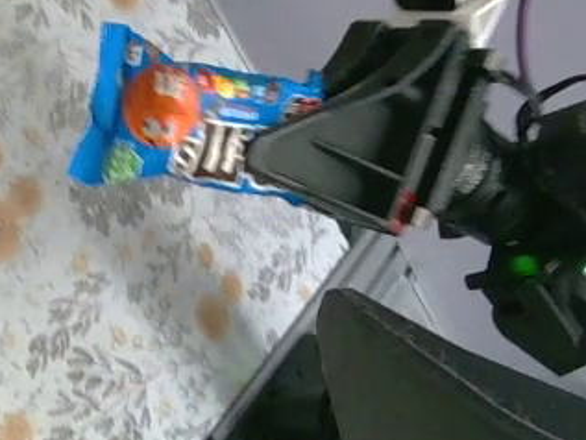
depth check: the surface at (459, 226) vs the surface at (58, 357), which is farther
Tell me briefly.
Probably the surface at (58, 357).
Hey, which is nearer the camera, the surface at (481, 115) or the surface at (385, 352)? Answer in a sentence.
That's the surface at (385, 352).
What's the z-distance of the surface at (378, 189) from the camera? I need it in cm. Round it. Tell me briefly.
About 39 centimeters.
